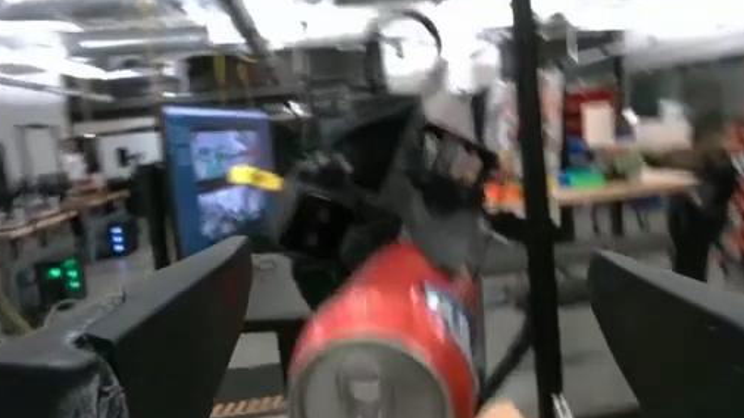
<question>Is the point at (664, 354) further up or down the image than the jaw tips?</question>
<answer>Down.</answer>
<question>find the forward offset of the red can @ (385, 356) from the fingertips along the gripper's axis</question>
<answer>0.028 metres.</answer>
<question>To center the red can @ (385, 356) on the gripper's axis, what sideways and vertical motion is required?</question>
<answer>Left by 0.009 metres / down by 0.049 metres.</answer>
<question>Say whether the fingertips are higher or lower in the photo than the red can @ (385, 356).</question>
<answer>Higher.</answer>
